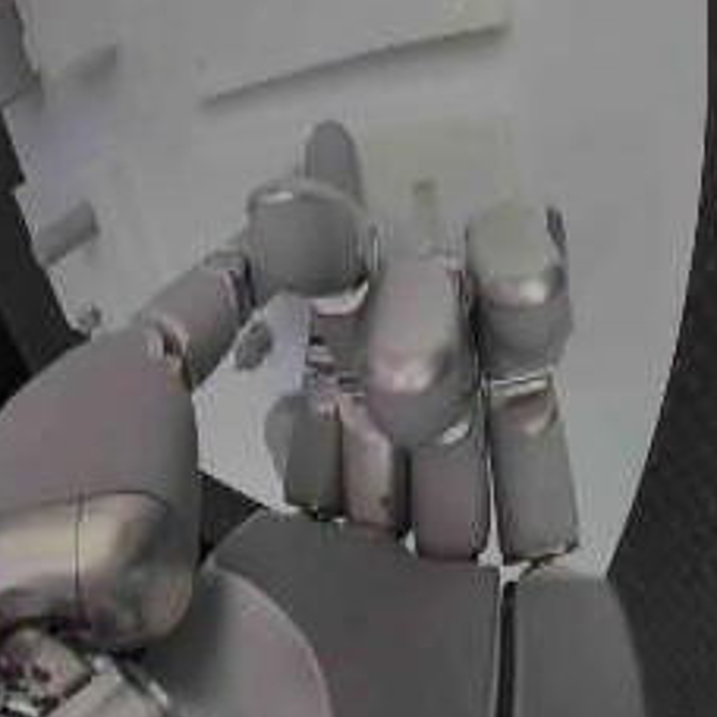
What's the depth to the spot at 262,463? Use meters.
About 0.27 m from the camera.
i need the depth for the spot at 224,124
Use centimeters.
I'd say 14 cm.
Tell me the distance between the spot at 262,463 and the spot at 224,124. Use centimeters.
18 cm
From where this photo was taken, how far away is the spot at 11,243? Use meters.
That's 0.31 m.
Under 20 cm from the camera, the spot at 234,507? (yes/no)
No.
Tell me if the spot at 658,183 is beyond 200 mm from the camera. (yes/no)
No.
